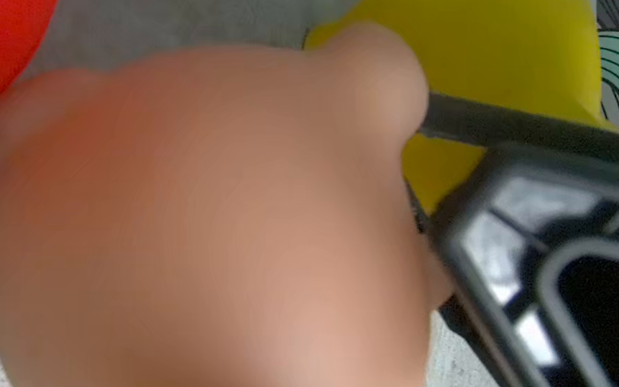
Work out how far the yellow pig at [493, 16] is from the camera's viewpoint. 0.180 m.
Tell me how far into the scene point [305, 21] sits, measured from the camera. 0.231 m.
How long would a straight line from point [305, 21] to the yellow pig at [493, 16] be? 0.084 m.
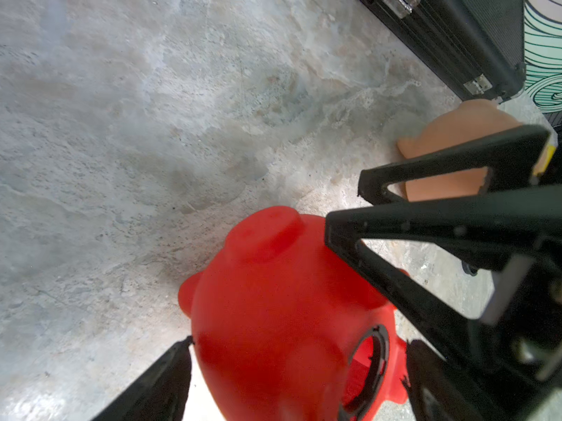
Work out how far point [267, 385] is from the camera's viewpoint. 0.082 m.
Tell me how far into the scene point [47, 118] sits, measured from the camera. 0.143 m.
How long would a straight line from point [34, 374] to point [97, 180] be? 0.101 m.
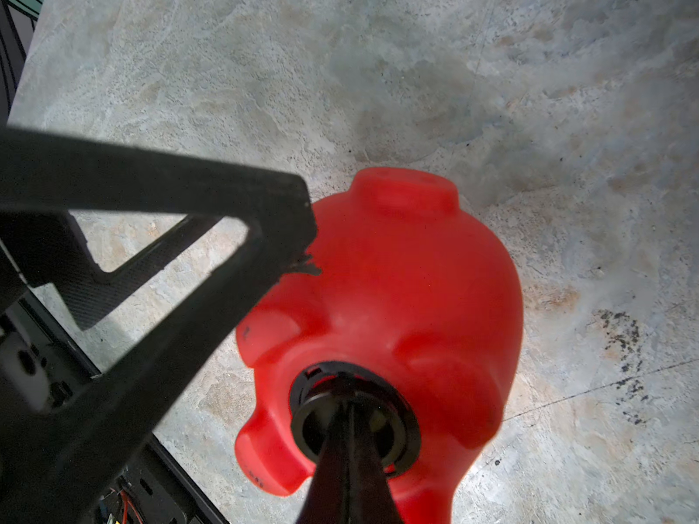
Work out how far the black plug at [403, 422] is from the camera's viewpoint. 0.083 m.
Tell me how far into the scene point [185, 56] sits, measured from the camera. 0.212 m.
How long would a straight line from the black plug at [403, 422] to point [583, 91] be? 0.171 m.
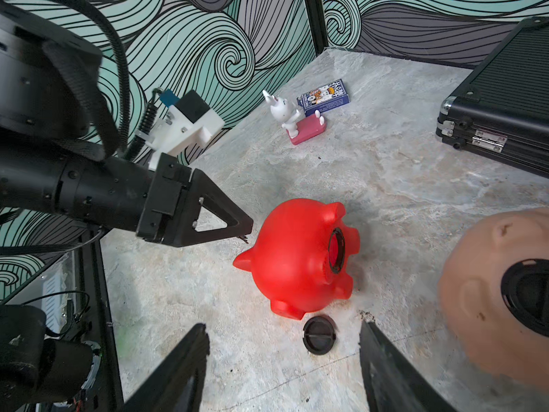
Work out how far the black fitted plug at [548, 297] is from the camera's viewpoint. 0.142 m.
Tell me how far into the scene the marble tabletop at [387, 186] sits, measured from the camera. 0.330 m.
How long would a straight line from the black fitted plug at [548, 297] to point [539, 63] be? 0.299 m.
